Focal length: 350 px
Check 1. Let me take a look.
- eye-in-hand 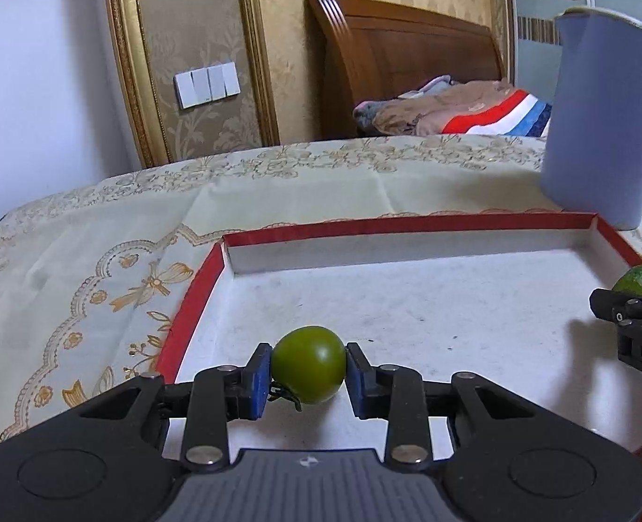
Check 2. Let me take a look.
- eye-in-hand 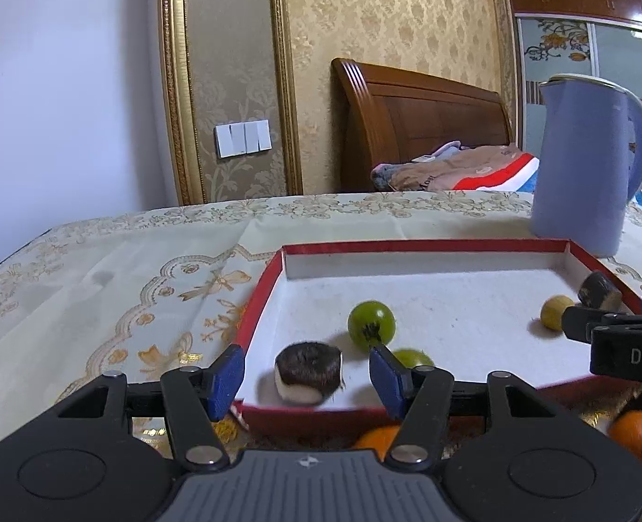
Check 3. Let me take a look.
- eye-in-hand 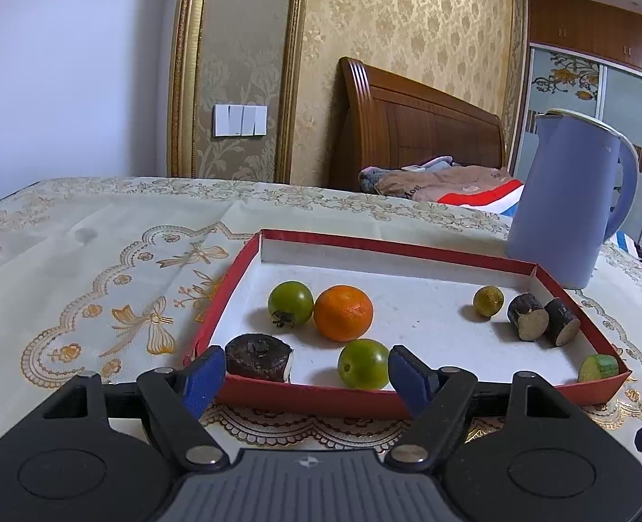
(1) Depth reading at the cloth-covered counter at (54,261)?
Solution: 11.7 inches
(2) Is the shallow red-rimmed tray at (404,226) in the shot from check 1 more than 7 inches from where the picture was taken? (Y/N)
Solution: Y
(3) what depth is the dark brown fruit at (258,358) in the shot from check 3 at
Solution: 7.6 inches
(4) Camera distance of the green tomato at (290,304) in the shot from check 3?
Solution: 9.7 inches
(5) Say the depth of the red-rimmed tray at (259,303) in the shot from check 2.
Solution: 10.2 inches
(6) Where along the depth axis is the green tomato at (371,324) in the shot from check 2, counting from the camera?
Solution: 8.9 inches
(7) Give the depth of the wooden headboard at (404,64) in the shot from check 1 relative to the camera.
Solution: 47.6 inches
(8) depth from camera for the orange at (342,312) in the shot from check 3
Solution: 9.5 inches
